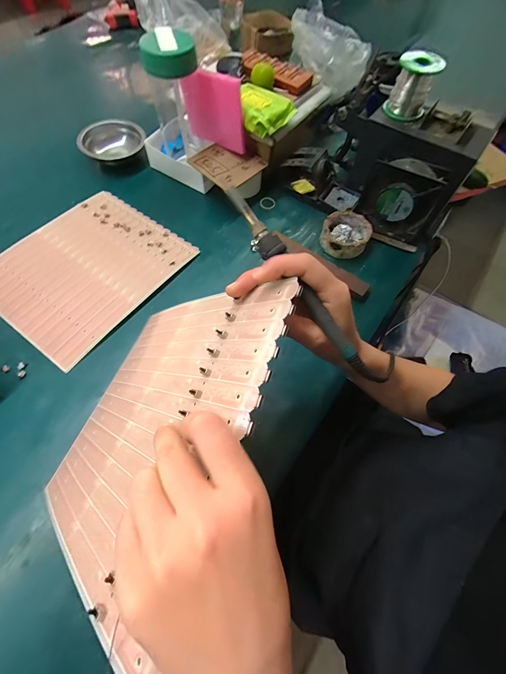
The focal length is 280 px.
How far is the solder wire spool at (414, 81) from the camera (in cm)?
43.6
